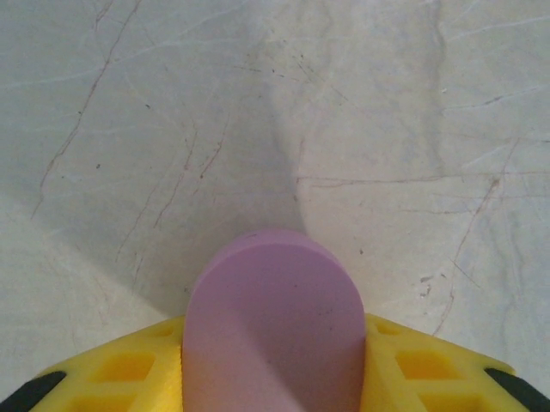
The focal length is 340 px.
Prompt: Give me the range from the camera to the point at [427, 228].
1) 5 centimetres
2) 10 centimetres
Response: 2

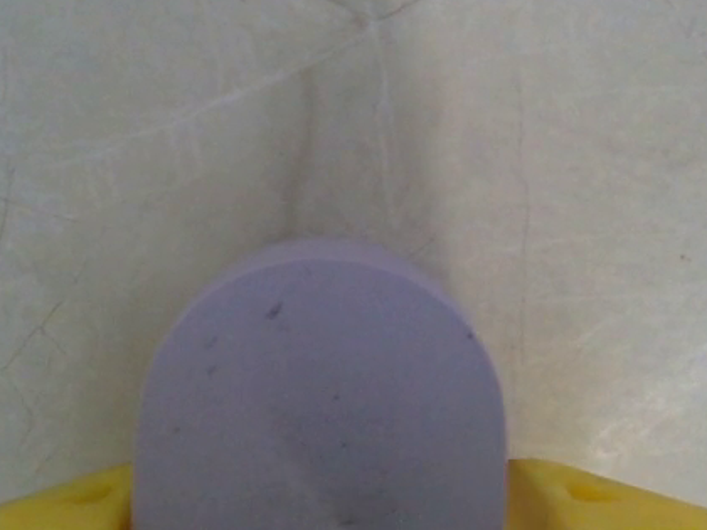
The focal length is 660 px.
Prompt: Give me the range from the camera to the point at [389, 286].
1) 14 centimetres
2) 7 centimetres
3) 5 centimetres
4) 10 centimetres
Response: 2

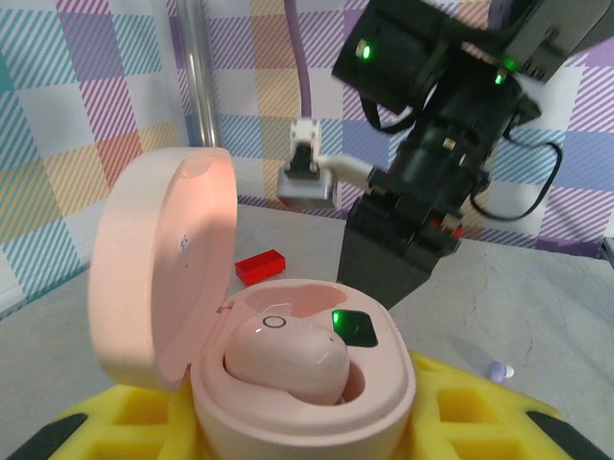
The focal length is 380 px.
Prompt: Give me the range from the camera to the red block @ [261, 266].
1) 81 centimetres
2) 32 centimetres
3) 51 centimetres
Response: 3

